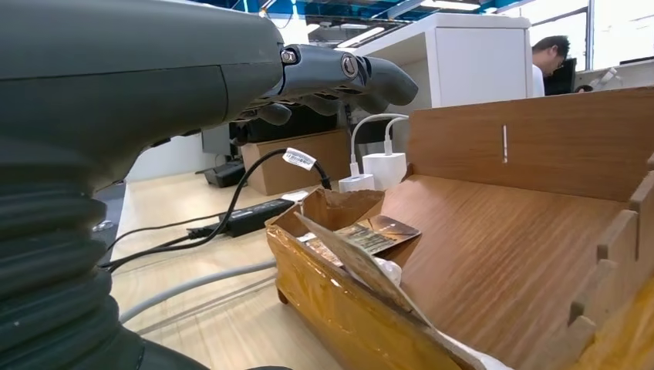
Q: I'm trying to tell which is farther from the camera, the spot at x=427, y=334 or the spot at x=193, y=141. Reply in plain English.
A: Between the spot at x=427, y=334 and the spot at x=193, y=141, the more distant from the lens is the spot at x=193, y=141.
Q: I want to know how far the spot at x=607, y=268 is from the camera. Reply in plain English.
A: The spot at x=607, y=268 sits 10.0 cm from the camera.
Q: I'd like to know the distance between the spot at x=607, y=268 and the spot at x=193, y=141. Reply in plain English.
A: The distance separating the spot at x=607, y=268 and the spot at x=193, y=141 is roughly 155.1 cm.
